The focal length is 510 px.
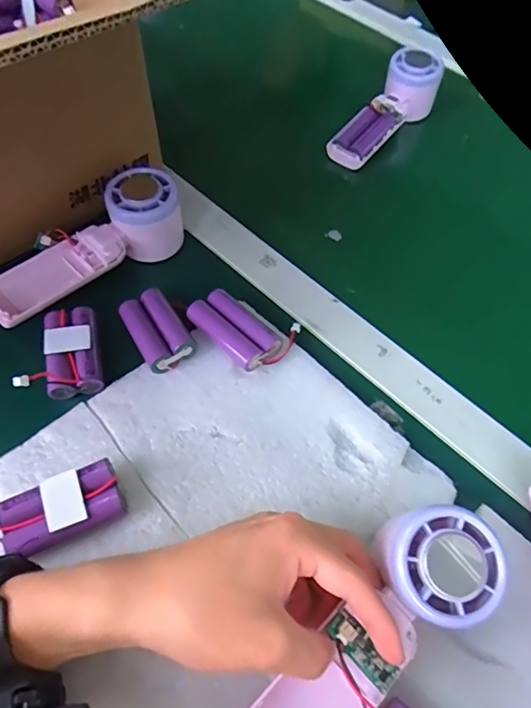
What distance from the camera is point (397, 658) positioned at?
24.0cm

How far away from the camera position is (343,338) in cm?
40.1

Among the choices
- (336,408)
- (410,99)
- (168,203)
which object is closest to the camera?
(336,408)

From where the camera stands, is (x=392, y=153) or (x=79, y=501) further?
(x=392, y=153)

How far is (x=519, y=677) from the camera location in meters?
0.274

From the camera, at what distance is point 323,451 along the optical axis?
33.7cm

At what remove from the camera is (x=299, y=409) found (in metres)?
0.354

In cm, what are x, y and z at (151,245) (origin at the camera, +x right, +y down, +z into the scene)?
(-9.4, -8.9, 42.4)

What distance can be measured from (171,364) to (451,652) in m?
0.241

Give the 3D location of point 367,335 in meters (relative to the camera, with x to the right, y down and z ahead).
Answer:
(0.080, -0.014, 0.402)

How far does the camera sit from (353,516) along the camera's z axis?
31.5cm

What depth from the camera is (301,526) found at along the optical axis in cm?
25.0

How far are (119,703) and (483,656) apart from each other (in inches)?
7.61

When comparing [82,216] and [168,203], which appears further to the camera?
[82,216]

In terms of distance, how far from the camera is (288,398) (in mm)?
357

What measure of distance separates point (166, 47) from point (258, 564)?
80.3 cm

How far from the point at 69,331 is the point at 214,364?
0.105 meters

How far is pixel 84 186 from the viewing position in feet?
1.344

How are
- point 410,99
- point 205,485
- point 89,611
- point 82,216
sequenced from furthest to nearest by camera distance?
point 410,99, point 82,216, point 205,485, point 89,611

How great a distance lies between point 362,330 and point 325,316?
0.031 metres

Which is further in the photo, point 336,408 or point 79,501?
point 336,408

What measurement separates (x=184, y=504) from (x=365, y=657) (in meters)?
0.130

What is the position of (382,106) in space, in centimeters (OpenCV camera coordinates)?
(12.4, -26.1, 54.1)
